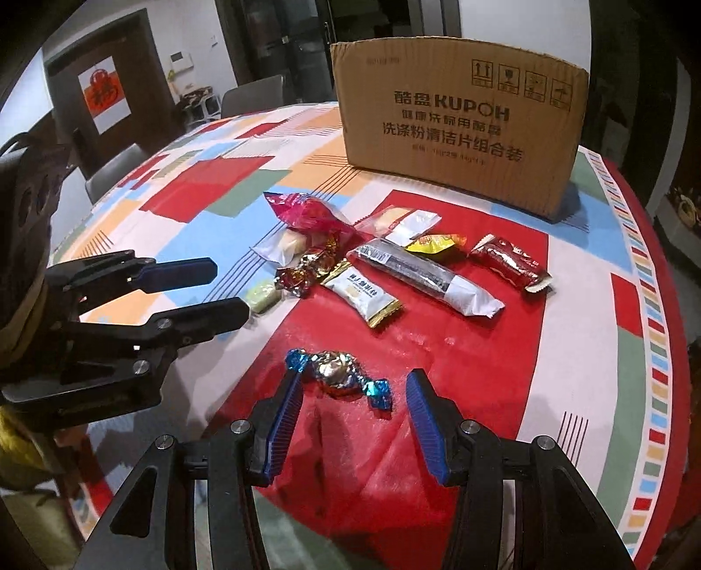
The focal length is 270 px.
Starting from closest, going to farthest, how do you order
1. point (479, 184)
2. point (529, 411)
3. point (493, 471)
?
point (493, 471) < point (529, 411) < point (479, 184)

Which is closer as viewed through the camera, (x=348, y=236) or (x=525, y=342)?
(x=525, y=342)

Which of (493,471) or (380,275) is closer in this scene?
(493,471)

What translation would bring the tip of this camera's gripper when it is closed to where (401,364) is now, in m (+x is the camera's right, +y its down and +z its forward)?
(0.025, -0.002, 0.017)

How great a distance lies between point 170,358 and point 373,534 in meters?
0.122

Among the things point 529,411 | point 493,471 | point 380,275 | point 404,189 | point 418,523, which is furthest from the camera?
point 404,189

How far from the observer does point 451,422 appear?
0.080 m

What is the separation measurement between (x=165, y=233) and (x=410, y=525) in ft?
1.253

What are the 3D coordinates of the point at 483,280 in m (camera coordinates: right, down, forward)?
(0.089, -0.015, 0.172)

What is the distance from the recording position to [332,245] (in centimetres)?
19.6

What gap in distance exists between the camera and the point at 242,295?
0.634 feet

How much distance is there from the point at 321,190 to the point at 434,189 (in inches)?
4.62

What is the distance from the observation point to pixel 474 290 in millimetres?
148

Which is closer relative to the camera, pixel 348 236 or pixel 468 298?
pixel 468 298

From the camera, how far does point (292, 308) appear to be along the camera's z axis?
179 millimetres

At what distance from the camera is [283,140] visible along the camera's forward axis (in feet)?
1.343

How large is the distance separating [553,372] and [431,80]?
0.233 metres

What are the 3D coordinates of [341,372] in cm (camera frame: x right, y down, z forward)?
(-0.6, 3.5, 13.4)

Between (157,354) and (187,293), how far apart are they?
139 millimetres

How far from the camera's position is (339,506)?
10.4 centimetres

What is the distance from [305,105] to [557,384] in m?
0.799

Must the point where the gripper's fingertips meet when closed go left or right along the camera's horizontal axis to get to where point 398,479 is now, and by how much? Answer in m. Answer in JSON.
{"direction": "right", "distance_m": 0.020}

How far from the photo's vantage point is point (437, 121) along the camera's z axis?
18.9cm

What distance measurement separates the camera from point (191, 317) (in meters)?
0.110

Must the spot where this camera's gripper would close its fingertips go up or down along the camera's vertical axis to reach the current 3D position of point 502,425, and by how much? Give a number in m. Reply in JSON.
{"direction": "down", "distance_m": 0.028}

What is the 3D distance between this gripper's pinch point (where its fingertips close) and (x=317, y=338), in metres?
0.044

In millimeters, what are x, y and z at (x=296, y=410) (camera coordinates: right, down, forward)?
(-24, 46, 106)
